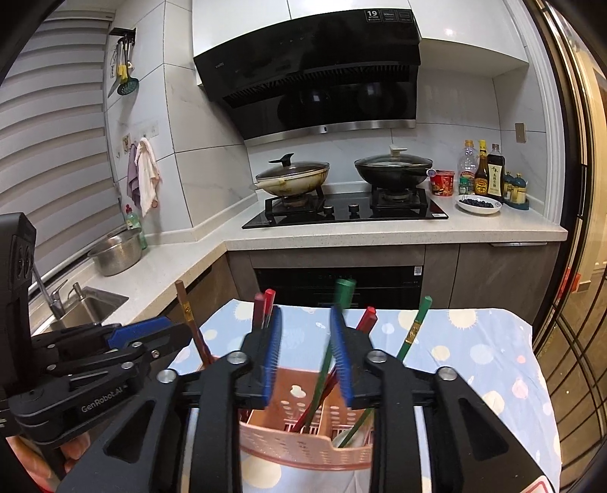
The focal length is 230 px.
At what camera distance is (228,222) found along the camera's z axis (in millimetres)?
1032

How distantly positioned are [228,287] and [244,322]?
16.17 inches

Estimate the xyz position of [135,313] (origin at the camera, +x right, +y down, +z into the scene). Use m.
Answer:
(-0.417, 0.143, 0.454)

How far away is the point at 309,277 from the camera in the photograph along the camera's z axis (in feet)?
2.670

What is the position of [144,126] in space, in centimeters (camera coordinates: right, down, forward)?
(-65.6, -52.6, 68.4)

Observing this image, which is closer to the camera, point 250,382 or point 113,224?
point 250,382

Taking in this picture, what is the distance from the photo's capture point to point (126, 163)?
2.567ft

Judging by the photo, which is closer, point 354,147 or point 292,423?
point 292,423

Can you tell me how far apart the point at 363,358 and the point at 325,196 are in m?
1.127

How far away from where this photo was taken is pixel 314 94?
2.941ft

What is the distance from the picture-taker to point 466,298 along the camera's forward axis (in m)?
0.700

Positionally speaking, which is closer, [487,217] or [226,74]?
[487,217]

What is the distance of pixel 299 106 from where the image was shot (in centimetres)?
95.8

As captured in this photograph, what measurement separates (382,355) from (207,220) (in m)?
0.964

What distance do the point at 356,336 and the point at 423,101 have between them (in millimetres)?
1279

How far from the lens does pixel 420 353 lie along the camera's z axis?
0.337m

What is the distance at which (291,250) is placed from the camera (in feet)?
2.546
